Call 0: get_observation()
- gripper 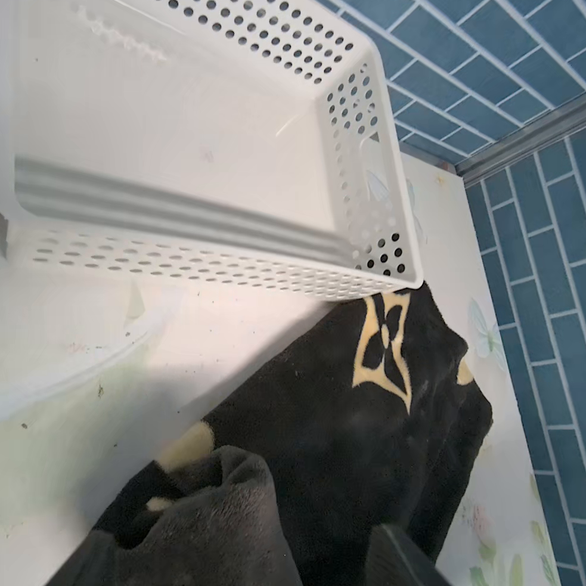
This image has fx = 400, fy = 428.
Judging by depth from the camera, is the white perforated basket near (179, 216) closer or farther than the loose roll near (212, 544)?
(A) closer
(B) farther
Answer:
(B) farther
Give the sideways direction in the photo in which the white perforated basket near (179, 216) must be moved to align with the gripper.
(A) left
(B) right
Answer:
(B) right
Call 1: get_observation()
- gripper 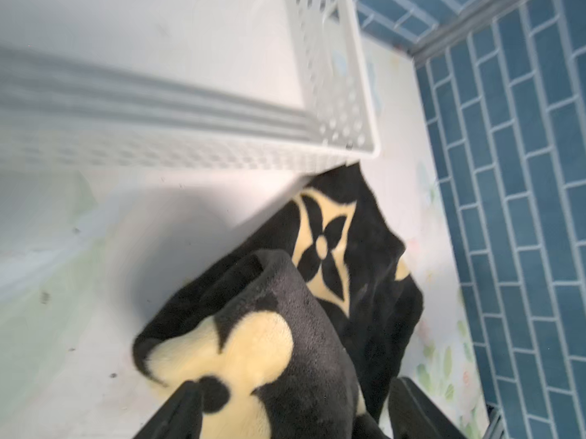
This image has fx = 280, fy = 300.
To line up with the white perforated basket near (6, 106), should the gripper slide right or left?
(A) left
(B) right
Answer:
(A) left
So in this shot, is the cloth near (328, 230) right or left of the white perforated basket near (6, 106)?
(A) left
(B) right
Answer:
(B) right
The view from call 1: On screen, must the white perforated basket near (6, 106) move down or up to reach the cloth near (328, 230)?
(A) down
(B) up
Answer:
(A) down
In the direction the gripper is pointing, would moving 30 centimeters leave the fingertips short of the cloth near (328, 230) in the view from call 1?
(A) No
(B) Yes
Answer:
(A) No
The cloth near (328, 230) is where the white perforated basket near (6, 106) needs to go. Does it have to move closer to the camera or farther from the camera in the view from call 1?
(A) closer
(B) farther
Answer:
(B) farther
